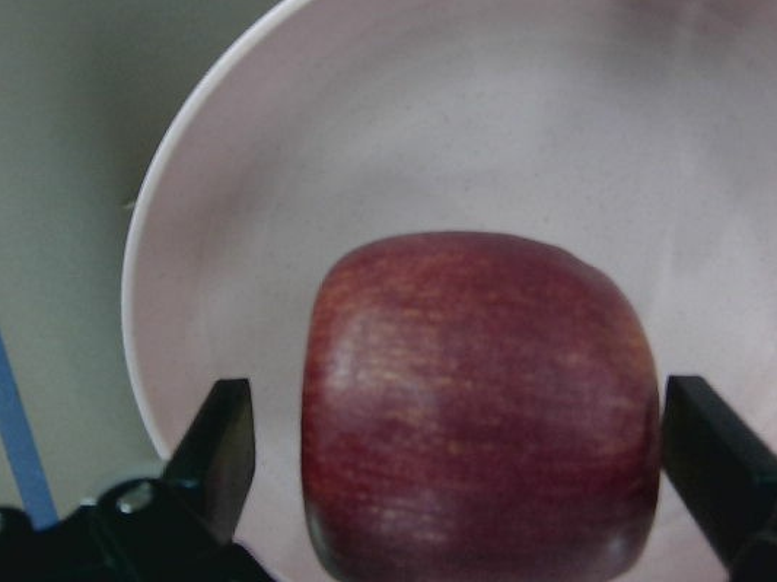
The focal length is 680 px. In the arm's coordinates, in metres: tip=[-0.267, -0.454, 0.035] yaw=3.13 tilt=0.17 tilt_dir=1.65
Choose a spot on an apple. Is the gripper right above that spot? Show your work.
Apple: at (478, 406)
Going straight down, the gripper lands at: (456, 395)
Offset right in the image ~ 0.001 m
Offset up in the image ~ 0.026 m
Image right, in the arm's axes = (cos(yaw), sin(yaw)) = (cos(3.13), sin(3.13)) = (-1.000, 0.012)
Image up, in the arm's axes = (-sin(yaw), cos(yaw)) = (-0.012, -1.000)
Move = offset right * image right + offset up * image up = 0.001 * (-1.000, 0.012) + 0.026 * (-0.012, -1.000) = (-0.001, -0.026) m
Target = tip + move = (-0.267, -0.454) + (-0.001, -0.026) = (-0.268, -0.480) m
Distance to move = sqrt((-0.001)**2 + (-0.026)**2) = 0.026 m
Lined up (within 0.02 m)? 0.026 >= 0.02, so no
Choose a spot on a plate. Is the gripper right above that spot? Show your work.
Plate: at (512, 72)
Going straight down, the gripper lands at: (456, 395)
Offset right in the image ~ 0.014 m
Offset up in the image ~ 0.070 m
Image right, in the arm's axes = (cos(yaw), sin(yaw)) = (cos(3.13), sin(3.13)) = (-1.000, 0.012)
Image up, in the arm's axes = (-sin(yaw), cos(yaw)) = (-0.012, -1.000)
Move = offset right * image right + offset up * image up = 0.014 * (-1.000, 0.012) + 0.070 * (-0.012, -1.000) = (-0.015, -0.070) m
Target = tip + move = (-0.267, -0.454) + (-0.015, -0.070) = (-0.282, -0.524) m
Distance to move = sqrt((-0.015)**2 + (-0.070)**2) = 0.072 m
Lined up (within 0.02 m)? 0.072 >= 0.02, so no
